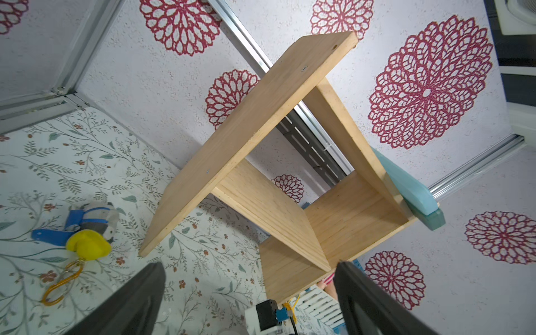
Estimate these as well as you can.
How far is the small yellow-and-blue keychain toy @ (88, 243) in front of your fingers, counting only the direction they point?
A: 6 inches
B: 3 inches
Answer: A
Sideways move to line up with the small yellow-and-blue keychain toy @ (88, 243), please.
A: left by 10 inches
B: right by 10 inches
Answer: A
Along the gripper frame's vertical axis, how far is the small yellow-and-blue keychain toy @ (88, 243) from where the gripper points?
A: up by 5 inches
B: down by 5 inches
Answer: B
